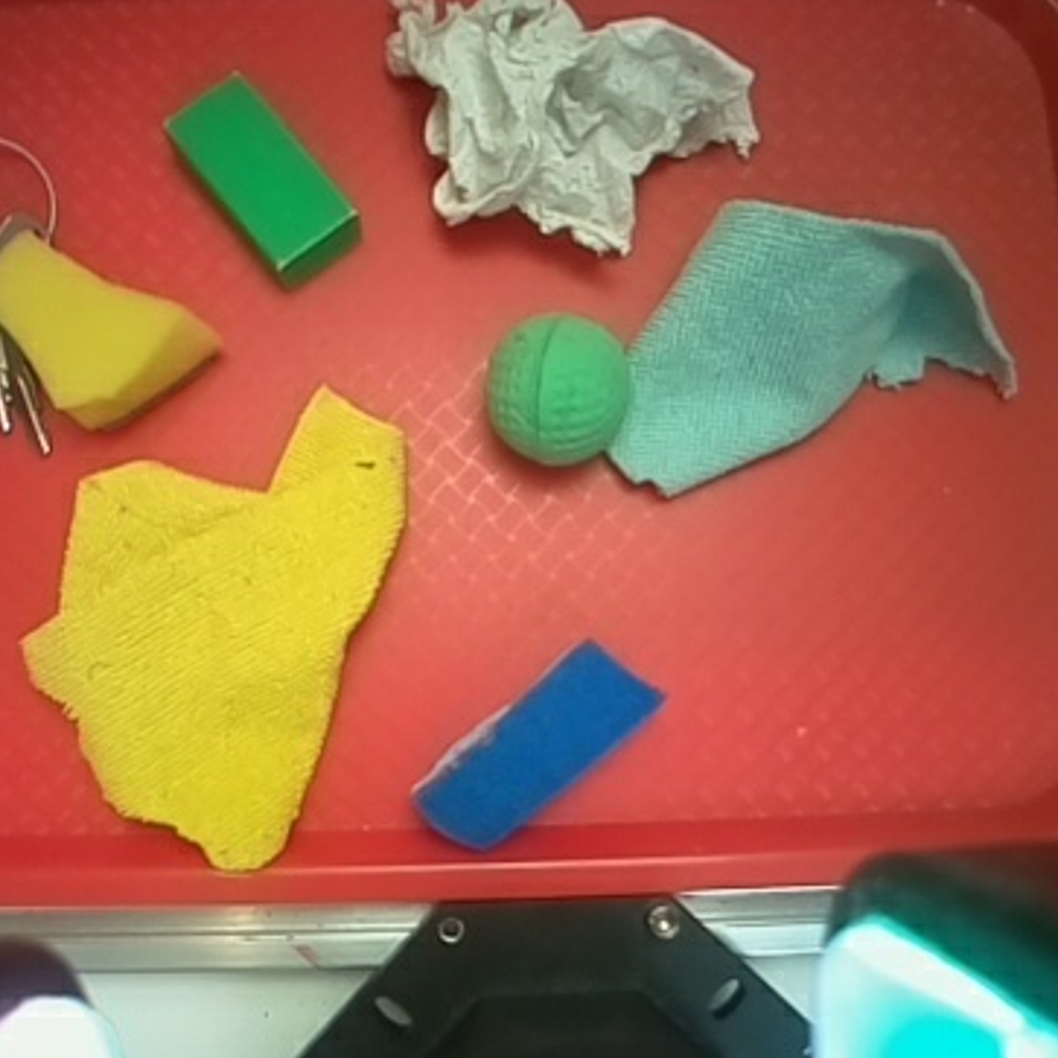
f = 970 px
Operator: What gripper opening do I need for the green block at (x=260, y=176), in centimeters? Digits only.
Robot: 3.0
Operator: What's the real length of the green block at (x=260, y=176), longest dimension, in centimeters? Digits only.
Robot: 6.3
Operator: I'm curious how long the blue sponge at (x=534, y=741) is. Give it in centimeters. Digits only.
Robot: 7.0
Operator: gripper aperture needed for the ball at (x=558, y=389), in centimeters? Digits only.
Robot: 4.0
Operator: Grasp planning: width of the blue sponge at (x=534, y=741), in centimeters? Digits only.
Robot: 2.8
Operator: How far is the green block at (x=260, y=176) from where the picture was taken, in centimeters? Digits only.
Robot: 28.0
Operator: Could you estimate how far the ball at (x=558, y=389) is from the camera, in centimeters? Digits only.
Robot: 25.3
Operator: In three-dimensional space, how far apart are the blue sponge at (x=534, y=741) and the tray at (x=907, y=703), in centimeters? Digits only.
Robot: 11.6
